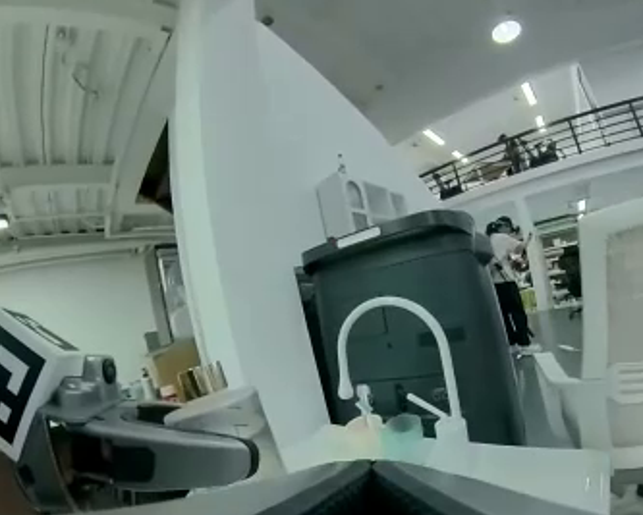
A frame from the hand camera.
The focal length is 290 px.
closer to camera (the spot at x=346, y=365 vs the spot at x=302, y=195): The spot at x=346, y=365.
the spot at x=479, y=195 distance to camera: 516 centimeters.
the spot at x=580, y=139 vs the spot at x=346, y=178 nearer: The spot at x=346, y=178.
